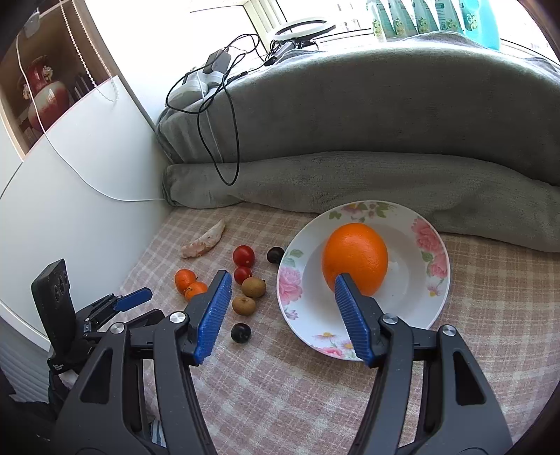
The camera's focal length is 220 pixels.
[request] Give me the depth of point [370, 347].
A. 3.5 centimeters
B. 6.5 centimeters
[reply] B
[request] So how far away from us is point [214, 195] in this picture?
A. 41.9 centimeters
B. 58.9 centimeters
[reply] A
[request] which is nearer, point [235, 77] or point [172, 231]
A. point [172, 231]
B. point [235, 77]
[reply] B
[request] How much farther away does point [244, 189] sit than point [403, 157]?
A. 13.9 centimeters
B. 28.6 centimeters
[reply] A
[request] Between point [244, 189] and point [403, 157], what's the distance?
A. 24.7 centimeters
B. 39.8 centimeters
[reply] A
